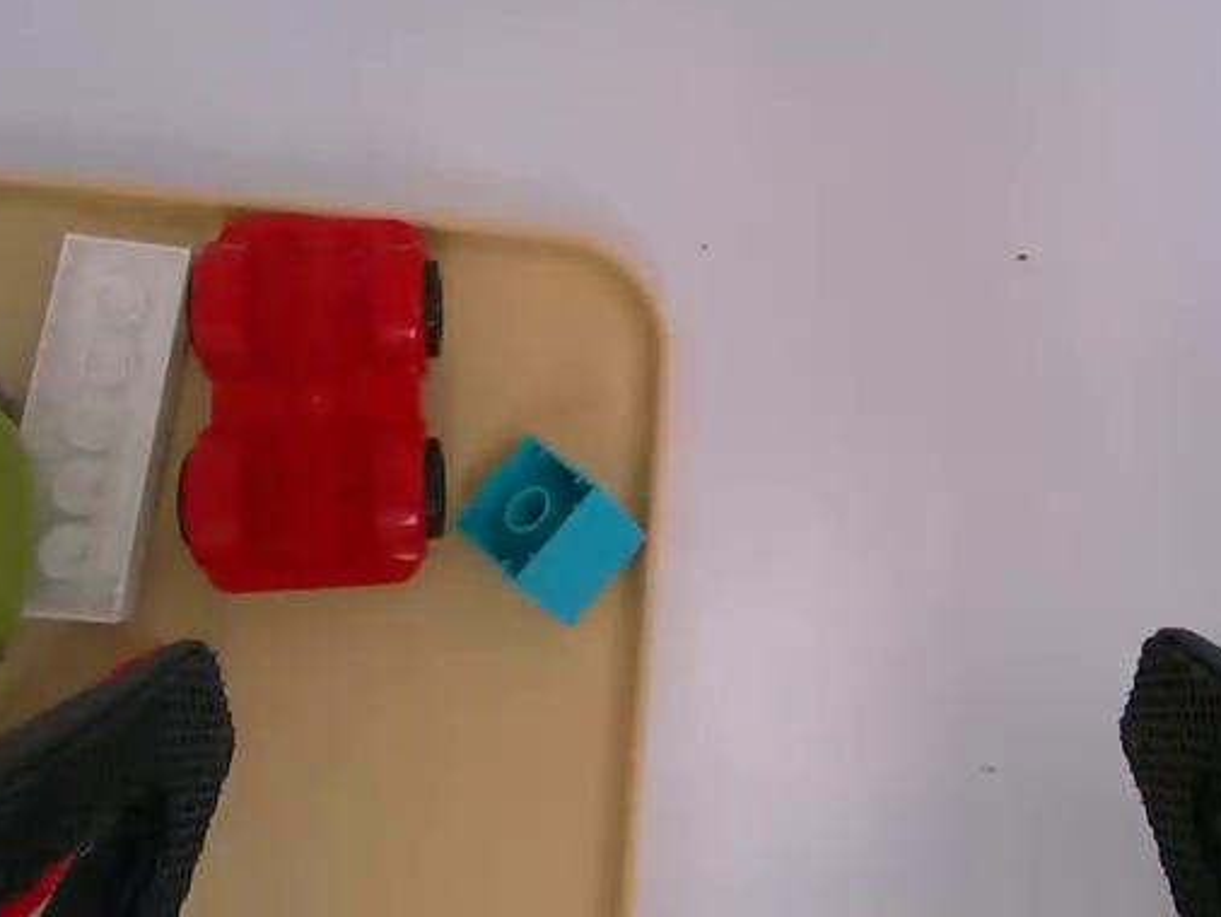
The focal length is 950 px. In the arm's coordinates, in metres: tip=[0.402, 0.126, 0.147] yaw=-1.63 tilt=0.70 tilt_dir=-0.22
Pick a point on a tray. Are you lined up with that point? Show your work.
Tray: pixel (631, 715)
Spot straight below the gripper: (598, 615)
Offset right in the picture ≈ 0.010 m
Offset up in the picture ≈ -0.027 m
Picture right, in the arm's axes = (cos(yaw), sin(yaw)) = (cos(-1.63), sin(-1.63)) = (-0.059, -0.998)
Picture up, in the arm's axes = (-sin(yaw), cos(yaw)) = (0.998, -0.059)
Move = offset right · picture right + offset up · picture up = 0.010 · (-0.059, -0.998) + (-0.027) · (0.998, -0.059) = (-0.028, -0.008) m
Target = tip + move = (0.402, 0.126) + (-0.028, -0.008) = (0.374, 0.118) m
Length of the move = √((-0.028)² + (-0.008)²) = 0.029 m
Lined up (within 0.02 m)? 0.029 ≥ 0.02, so no
